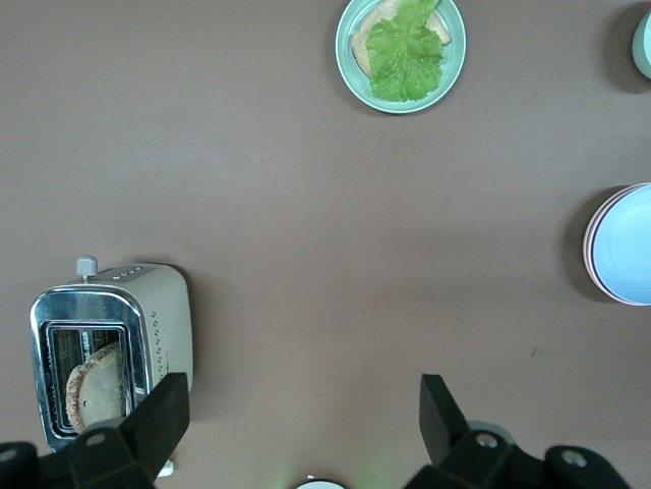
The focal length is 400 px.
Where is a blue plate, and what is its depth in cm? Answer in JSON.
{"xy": [623, 236], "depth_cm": 64.1}
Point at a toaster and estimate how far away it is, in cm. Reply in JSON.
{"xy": [132, 306], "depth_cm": 50.0}
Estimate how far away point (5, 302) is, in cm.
68.5
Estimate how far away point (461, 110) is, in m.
0.63
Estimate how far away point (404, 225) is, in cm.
66.0
